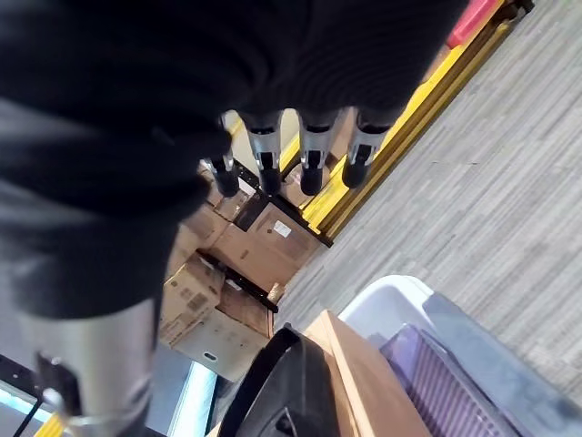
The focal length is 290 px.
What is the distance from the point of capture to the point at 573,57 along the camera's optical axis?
98.0 centimetres

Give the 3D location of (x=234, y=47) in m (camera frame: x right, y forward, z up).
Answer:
(-0.009, 0.061, 0.039)

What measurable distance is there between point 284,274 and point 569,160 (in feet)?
4.392

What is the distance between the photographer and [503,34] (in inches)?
60.27

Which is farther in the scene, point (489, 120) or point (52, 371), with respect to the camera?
point (489, 120)

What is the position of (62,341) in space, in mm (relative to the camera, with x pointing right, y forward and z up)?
(-62, 83, -31)

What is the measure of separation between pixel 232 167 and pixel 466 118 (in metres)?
1.523

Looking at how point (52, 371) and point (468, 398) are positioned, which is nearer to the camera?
point (52, 371)

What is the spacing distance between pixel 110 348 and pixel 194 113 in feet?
0.277

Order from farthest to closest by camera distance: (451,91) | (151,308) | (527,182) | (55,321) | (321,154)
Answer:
(451,91)
(527,182)
(321,154)
(151,308)
(55,321)

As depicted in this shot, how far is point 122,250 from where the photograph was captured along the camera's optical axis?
7.8 centimetres

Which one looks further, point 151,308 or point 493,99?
point 493,99

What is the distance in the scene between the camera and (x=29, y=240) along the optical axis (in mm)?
65

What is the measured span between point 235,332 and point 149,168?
147.8cm

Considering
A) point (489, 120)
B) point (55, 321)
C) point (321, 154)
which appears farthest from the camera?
point (489, 120)

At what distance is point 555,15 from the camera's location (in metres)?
1.227

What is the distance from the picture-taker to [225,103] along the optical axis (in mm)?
70

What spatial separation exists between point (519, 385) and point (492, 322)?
60.8 centimetres

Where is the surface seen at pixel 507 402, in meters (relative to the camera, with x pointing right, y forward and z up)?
(0.144, 0.180, -0.107)

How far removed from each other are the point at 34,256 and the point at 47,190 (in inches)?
0.71

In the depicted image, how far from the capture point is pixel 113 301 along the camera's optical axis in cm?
8.0

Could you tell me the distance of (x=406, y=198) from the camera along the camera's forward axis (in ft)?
4.298

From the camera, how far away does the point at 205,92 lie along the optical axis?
6.4 cm
